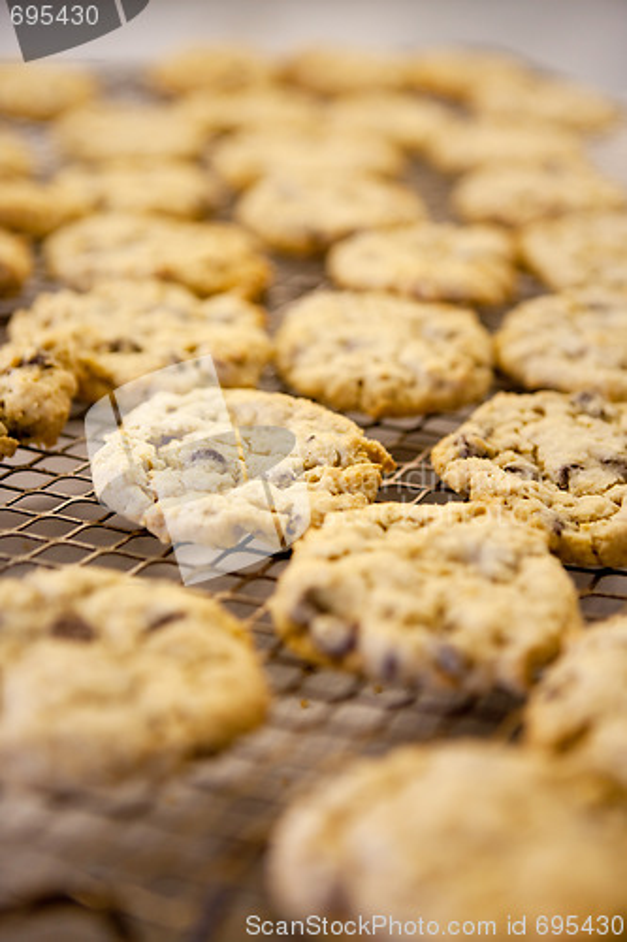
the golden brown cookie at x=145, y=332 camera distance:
17.3 inches
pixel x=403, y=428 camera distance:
16.7 inches
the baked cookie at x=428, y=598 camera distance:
12.7 inches
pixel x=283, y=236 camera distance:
20.9 inches
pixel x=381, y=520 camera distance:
13.9 inches
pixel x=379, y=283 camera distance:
19.1 inches
